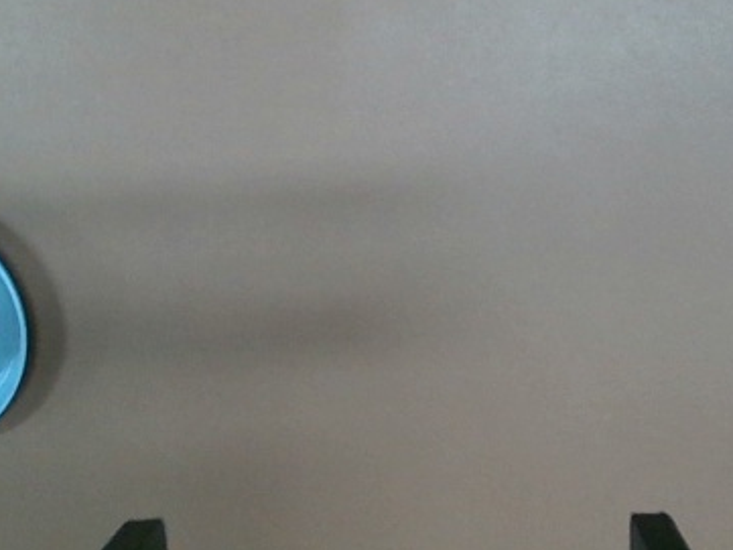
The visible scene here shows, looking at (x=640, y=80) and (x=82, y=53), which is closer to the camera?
(x=640, y=80)

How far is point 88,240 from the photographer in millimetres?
617

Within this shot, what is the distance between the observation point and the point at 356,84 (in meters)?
0.563

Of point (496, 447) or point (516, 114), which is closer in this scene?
point (516, 114)

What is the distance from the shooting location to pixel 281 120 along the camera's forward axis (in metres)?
0.576

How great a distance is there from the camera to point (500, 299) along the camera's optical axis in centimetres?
58.7

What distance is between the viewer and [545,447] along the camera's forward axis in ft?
2.006

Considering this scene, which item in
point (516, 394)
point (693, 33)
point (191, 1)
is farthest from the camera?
point (516, 394)

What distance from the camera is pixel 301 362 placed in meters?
0.620

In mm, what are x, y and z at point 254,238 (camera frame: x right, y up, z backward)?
(-82, 28, -600)

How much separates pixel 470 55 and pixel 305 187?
0.503 feet

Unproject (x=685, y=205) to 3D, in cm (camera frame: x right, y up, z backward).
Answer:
(23.3, 5.0, -55.3)

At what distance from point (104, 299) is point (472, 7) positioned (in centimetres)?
35.3

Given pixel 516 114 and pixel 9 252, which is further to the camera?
pixel 9 252

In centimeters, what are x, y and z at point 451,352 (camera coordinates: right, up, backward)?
(6.6, -5.9, -60.3)

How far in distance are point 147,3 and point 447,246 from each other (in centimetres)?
27.6

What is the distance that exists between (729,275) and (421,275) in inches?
9.09

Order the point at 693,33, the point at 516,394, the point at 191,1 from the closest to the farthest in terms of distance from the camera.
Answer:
the point at 693,33 < the point at 191,1 < the point at 516,394

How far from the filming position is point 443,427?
2.028 ft

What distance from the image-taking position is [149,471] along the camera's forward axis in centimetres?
65.9

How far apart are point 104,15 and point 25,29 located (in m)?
0.059

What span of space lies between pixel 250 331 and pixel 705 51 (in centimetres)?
39.4

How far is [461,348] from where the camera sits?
601 mm
